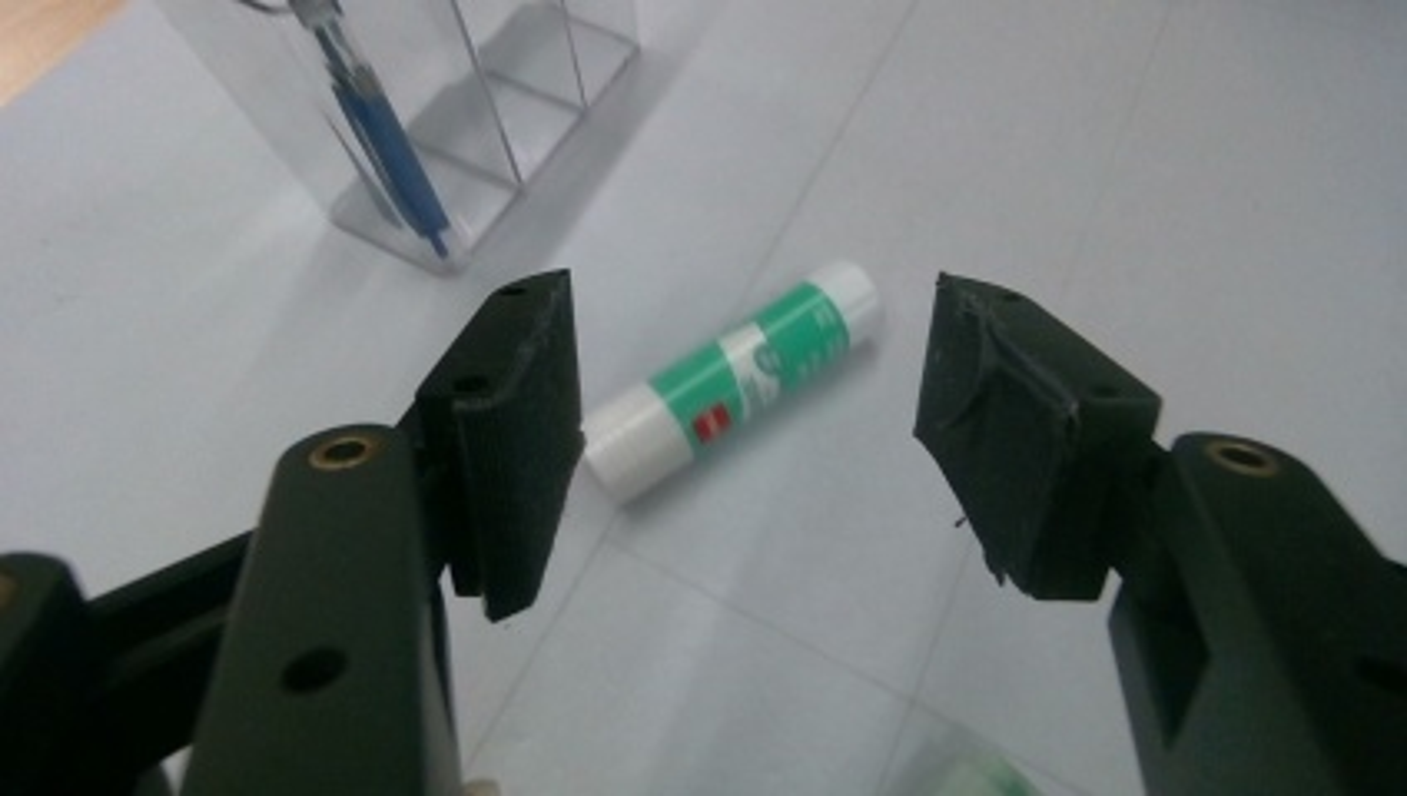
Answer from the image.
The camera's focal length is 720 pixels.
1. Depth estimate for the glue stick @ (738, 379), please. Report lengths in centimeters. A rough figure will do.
20 centimeters, roughly.
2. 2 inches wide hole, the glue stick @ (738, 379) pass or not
Yes
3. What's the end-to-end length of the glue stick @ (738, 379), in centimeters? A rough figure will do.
I'd say 10 centimeters.
